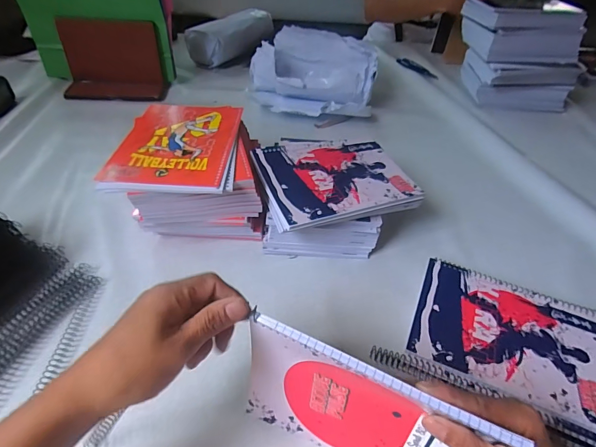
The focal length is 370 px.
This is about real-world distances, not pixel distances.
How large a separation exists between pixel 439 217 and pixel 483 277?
14.3cm

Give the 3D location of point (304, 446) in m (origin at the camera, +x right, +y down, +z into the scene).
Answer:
(0.006, 0.204, 0.341)

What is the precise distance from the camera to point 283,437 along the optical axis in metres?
0.34

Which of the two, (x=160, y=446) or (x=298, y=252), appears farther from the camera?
(x=298, y=252)

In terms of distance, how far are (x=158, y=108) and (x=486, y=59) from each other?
67.9 cm

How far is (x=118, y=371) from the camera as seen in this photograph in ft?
0.75

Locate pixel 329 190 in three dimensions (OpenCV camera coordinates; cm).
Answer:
(4.2, -4.3, 48.5)

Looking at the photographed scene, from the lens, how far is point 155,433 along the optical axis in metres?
0.35

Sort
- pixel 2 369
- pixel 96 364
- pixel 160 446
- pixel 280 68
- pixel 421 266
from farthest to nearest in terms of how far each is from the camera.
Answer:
pixel 280 68 → pixel 421 266 → pixel 2 369 → pixel 160 446 → pixel 96 364

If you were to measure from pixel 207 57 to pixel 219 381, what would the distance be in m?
0.81

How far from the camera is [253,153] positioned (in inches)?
20.21

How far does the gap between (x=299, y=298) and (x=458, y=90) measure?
72.6 cm

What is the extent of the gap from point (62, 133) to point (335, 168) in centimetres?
53.5

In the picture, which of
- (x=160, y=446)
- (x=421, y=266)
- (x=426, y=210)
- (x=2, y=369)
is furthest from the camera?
(x=426, y=210)

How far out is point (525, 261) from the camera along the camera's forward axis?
1.717 ft

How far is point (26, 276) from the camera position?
0.44 metres

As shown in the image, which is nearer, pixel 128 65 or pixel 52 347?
pixel 52 347

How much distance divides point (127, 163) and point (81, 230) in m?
0.13

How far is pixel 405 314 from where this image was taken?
1.459 ft

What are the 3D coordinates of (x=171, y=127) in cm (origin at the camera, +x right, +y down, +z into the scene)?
(-17.9, -13.5, 52.6)

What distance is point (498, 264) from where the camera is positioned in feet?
1.69

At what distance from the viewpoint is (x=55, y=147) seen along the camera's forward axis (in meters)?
0.67
